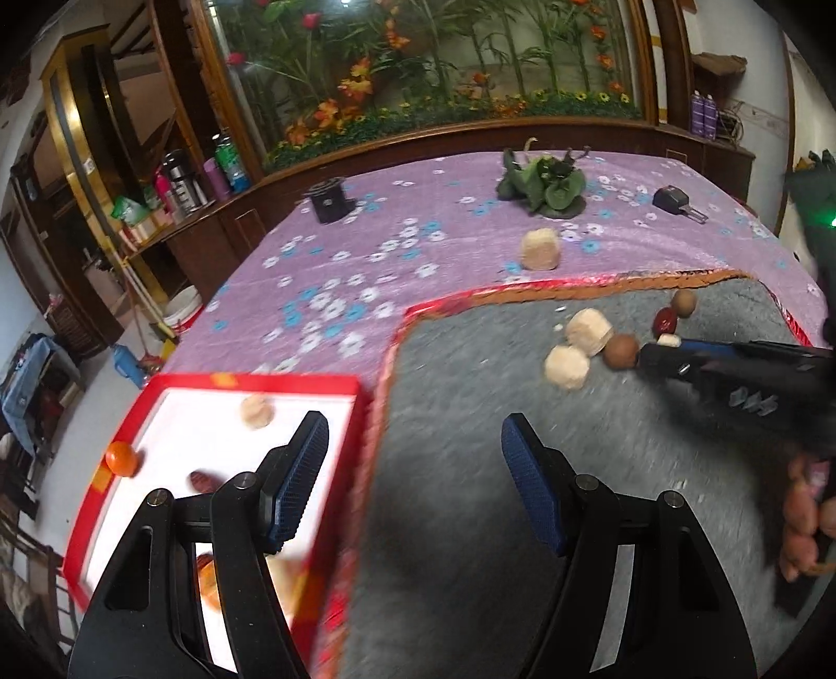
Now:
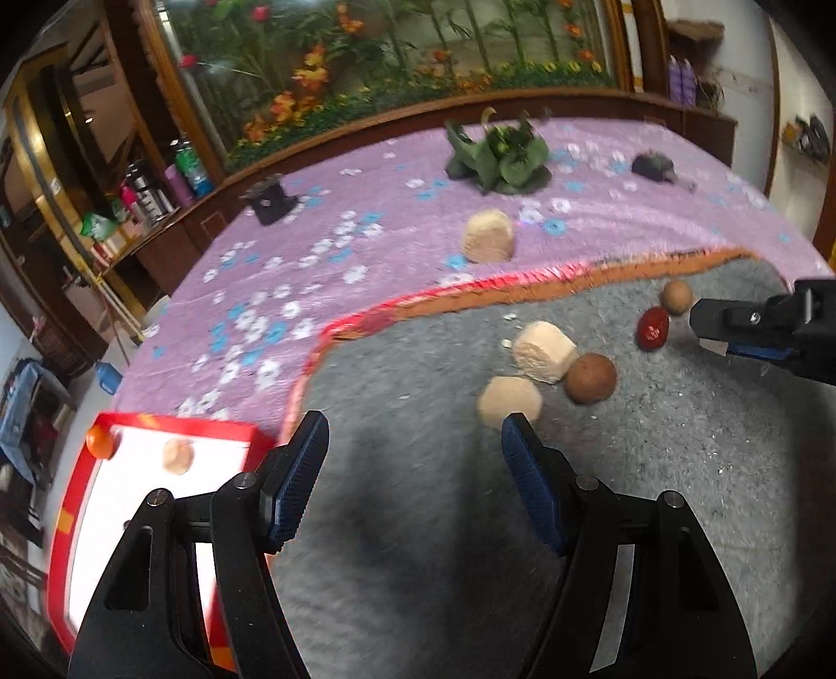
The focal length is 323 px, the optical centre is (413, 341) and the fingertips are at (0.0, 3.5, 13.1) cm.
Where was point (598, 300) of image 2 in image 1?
[624, 301]
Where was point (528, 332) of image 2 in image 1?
[578, 316]
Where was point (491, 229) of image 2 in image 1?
[544, 243]
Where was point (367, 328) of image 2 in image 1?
[447, 310]
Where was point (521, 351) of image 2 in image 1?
[572, 329]
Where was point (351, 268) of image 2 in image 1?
[422, 265]
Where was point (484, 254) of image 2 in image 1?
[537, 263]
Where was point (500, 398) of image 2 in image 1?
[559, 363]
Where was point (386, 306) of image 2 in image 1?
[462, 295]
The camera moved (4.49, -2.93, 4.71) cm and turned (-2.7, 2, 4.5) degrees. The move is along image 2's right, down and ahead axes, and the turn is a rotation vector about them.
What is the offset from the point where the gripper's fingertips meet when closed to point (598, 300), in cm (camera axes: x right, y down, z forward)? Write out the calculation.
Same point in image 1: (624, 301)
Lens distortion: too large to triangulate
Depth by eye ≈ 17.3 cm
Right of the camera ≈ 11.3 cm
Down from the camera ≈ -2.5 cm
From the fingertips = (right, down, depth) - fingertips = (11.3, -2.5, 17.3) - (0.0, 3.5, 13.1) = (11.3, -6.0, 4.2) cm
Between the fingers? no
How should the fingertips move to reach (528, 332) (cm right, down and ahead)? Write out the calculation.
Same point in image 1: (578, 316)
Lens distortion: too large to triangulate
Depth by eye ≈ 14.3 cm
Right of the camera ≈ 5.3 cm
Down from the camera ≈ -0.4 cm
From the fingertips = (right, down, depth) - fingertips = (5.3, -0.4, 14.3) - (0.0, 3.5, 13.1) = (5.3, -3.9, 1.2) cm
Between the fingers? no
